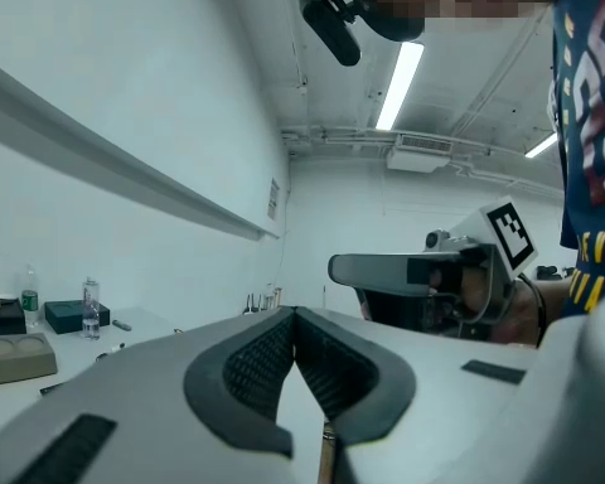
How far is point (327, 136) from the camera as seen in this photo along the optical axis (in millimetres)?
2816

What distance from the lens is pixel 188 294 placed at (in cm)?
128.0

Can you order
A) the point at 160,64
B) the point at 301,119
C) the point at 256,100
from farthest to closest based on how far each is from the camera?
the point at 301,119 → the point at 256,100 → the point at 160,64

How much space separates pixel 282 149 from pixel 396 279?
2.829m

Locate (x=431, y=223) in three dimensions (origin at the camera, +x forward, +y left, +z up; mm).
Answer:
(3046, -2312, 270)

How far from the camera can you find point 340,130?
2.719 m

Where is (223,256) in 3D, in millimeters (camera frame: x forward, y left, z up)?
(1700, 733, -147)

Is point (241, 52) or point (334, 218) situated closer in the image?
point (241, 52)

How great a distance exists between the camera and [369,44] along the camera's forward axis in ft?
4.125

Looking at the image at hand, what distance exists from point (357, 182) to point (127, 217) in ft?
10.705

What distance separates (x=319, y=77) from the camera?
1.771m

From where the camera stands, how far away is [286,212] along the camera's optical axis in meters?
3.307

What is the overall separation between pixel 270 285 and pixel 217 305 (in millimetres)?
1260

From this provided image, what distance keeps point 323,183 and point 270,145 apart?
143.8 cm

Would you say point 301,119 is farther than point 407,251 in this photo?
No

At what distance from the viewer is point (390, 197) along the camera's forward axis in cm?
315.1

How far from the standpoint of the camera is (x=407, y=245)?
3065 mm

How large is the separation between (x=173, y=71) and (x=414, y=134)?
2928 millimetres

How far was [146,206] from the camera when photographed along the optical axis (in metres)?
0.829

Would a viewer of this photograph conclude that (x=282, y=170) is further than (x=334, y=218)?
No

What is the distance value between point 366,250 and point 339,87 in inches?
97.33

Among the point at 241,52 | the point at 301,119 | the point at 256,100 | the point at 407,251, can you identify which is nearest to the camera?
the point at 241,52

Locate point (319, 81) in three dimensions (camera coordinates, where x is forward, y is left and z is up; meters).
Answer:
(1.831, -0.235, 1.955)
